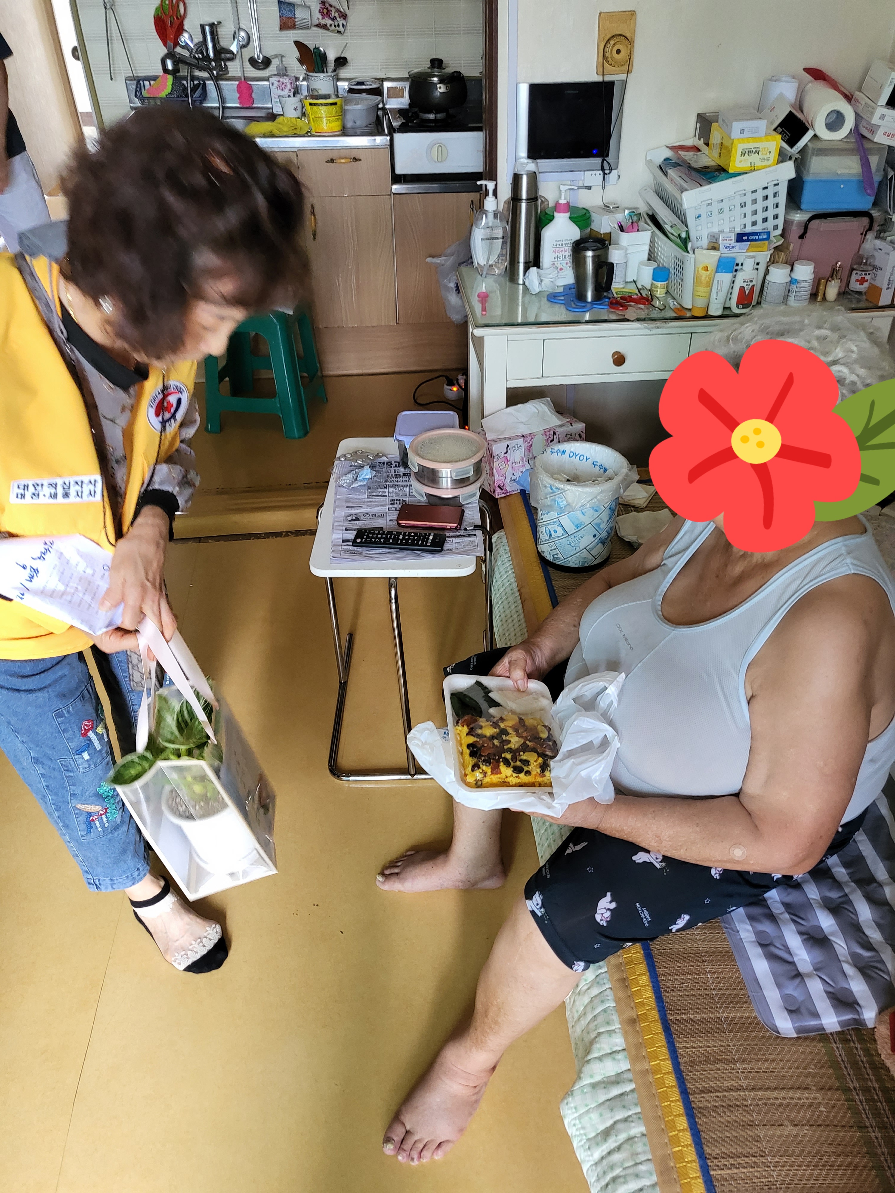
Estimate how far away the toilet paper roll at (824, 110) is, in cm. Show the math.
Edges: (803, 87), (847, 134)
True size ≈ 13.4 cm
Apparent size = √((847 − 803)² + (134 − 87)²) = 64 px
Focal length ≈ 900 px
Depth = focal length × true size / apparent size = 900 × 13.4 / 64 = 188.4 cm
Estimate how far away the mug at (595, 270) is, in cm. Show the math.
Edges: (591, 238), (594, 302)
True size ≈ 14.2 cm
Apparent size = √((594 − 591)² + (302 − 238)²) = 64 px
Depth = focal length × true size / apparent size = 900 × 14.2 / 64 = 199.7 cm
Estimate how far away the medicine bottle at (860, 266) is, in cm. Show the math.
Edges: (869, 239), (856, 293)
True size ≈ 12.3 cm
Apparent size = √((869 − 856)² + (293 − 239)²) = 56 px
Depth = focal length × true size / apparent size = 900 × 12.3 / 56 = 197.7 cm
